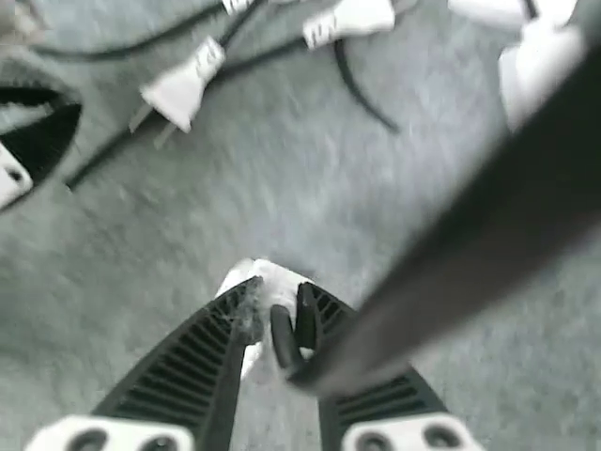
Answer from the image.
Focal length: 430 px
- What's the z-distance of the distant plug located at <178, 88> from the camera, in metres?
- 0.194 metres
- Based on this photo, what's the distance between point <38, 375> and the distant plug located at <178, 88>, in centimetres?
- 15.2 centimetres
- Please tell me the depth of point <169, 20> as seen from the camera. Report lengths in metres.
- 0.209 metres
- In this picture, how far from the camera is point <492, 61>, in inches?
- 8.0 inches
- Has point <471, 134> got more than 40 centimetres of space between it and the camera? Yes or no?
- no
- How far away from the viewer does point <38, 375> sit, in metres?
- 0.206 metres
